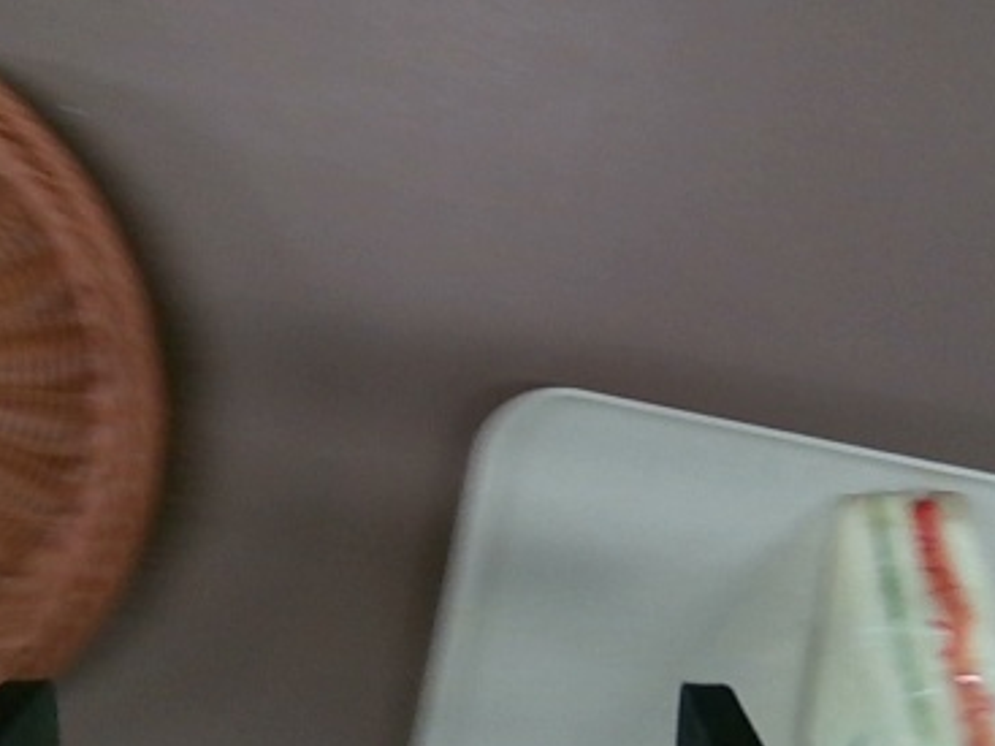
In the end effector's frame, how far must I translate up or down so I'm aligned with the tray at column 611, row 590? down 3.4 inches
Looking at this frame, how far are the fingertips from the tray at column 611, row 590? 11.1 inches
